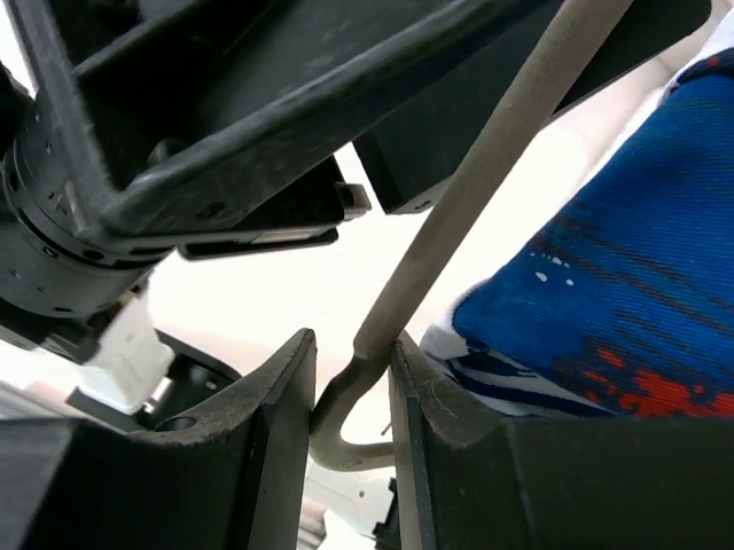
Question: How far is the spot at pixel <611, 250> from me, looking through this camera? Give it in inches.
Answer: Roughly 4.7 inches from the viewpoint.

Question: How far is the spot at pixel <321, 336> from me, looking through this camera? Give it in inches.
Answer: Roughly 30.1 inches from the viewpoint.

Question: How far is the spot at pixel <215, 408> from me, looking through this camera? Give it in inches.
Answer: Roughly 3.2 inches from the viewpoint.

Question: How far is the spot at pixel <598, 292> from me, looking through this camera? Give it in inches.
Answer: Roughly 4.6 inches from the viewpoint.

